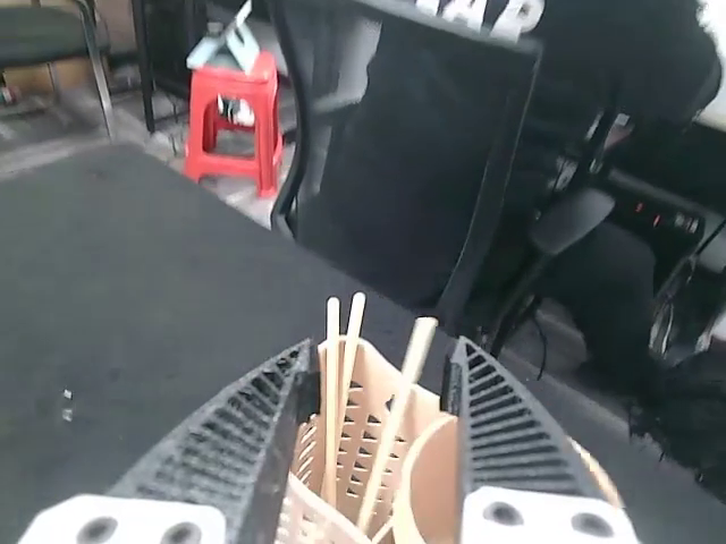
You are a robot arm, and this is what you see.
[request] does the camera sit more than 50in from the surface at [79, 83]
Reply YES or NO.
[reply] YES
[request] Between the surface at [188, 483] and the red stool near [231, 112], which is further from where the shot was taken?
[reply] The red stool near [231, 112]
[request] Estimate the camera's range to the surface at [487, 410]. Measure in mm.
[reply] ~100mm
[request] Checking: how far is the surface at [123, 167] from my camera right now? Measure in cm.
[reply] ~60.6cm
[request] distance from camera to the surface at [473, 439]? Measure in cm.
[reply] ~9.4cm
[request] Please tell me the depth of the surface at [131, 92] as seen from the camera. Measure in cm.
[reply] ~236.1cm
